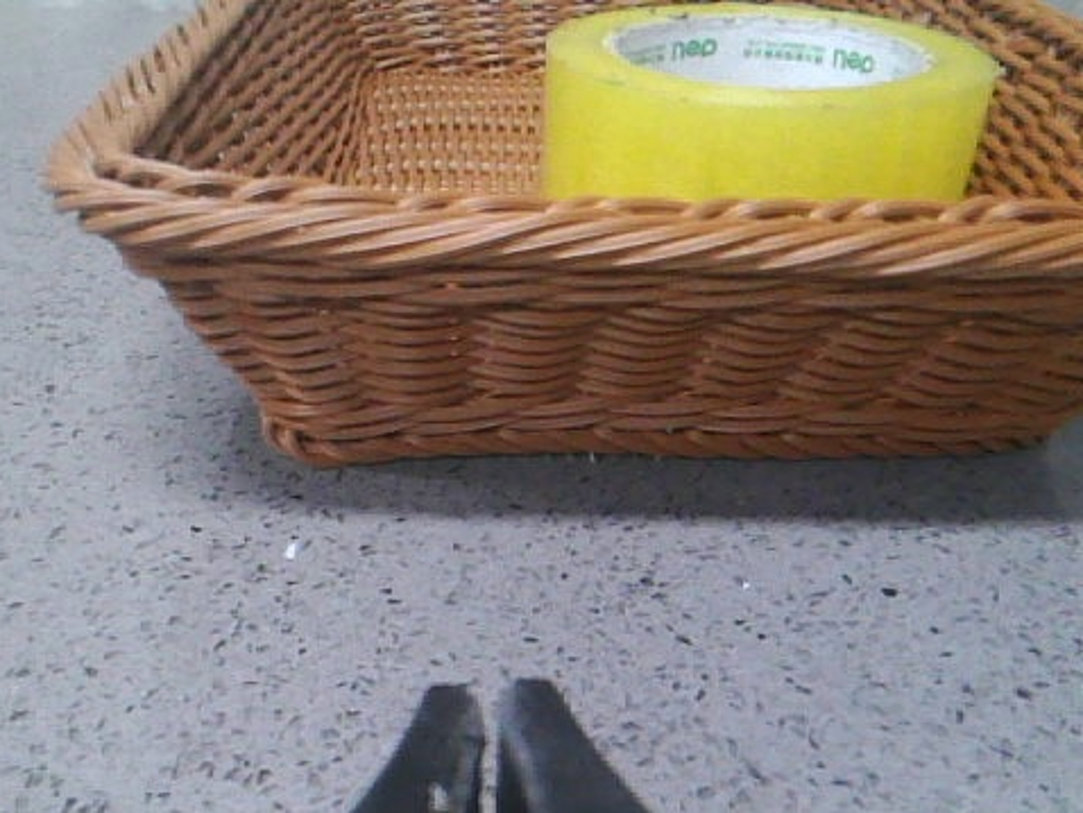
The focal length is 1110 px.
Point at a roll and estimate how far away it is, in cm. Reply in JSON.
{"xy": [773, 109], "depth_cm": 24.3}
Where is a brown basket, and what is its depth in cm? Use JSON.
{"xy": [621, 343], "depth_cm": 20.6}
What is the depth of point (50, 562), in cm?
21.5
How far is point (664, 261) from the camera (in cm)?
18.3
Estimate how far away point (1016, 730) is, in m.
0.183
